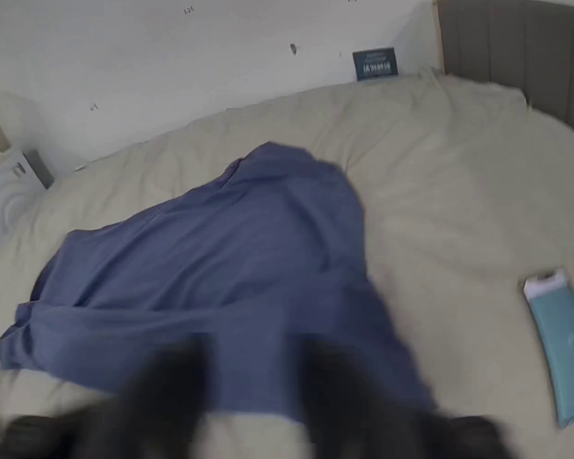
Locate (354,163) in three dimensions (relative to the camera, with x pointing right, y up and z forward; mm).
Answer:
(116, 109, 424)

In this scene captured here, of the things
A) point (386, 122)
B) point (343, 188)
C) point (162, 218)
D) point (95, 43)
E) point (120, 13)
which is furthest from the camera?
point (95, 43)

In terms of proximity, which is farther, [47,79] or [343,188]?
[47,79]

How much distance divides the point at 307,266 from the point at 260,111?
68.4 cm

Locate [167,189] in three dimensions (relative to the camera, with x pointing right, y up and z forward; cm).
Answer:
(-26.2, 8.9, 52.8)

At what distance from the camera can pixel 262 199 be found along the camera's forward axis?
393 mm

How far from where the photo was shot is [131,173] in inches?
27.12

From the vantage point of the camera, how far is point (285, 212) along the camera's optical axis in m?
0.36

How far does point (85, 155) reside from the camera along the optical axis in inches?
44.44

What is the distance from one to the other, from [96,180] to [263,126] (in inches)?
25.68

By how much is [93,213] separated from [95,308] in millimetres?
381

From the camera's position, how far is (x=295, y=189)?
0.38 metres

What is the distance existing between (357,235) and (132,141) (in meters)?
1.24

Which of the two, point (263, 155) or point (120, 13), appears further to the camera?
point (120, 13)

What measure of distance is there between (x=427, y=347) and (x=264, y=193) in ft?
1.00

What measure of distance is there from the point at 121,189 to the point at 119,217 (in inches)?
6.86

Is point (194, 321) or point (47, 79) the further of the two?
point (47, 79)

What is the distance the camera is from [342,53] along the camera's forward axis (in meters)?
0.86

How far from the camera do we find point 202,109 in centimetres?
100.9

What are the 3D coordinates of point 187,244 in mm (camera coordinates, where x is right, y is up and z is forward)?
(-142, -22, 357)

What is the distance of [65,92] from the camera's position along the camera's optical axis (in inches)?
34.27

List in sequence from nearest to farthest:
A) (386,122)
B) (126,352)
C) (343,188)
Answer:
(126,352), (343,188), (386,122)

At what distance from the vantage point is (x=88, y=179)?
820mm
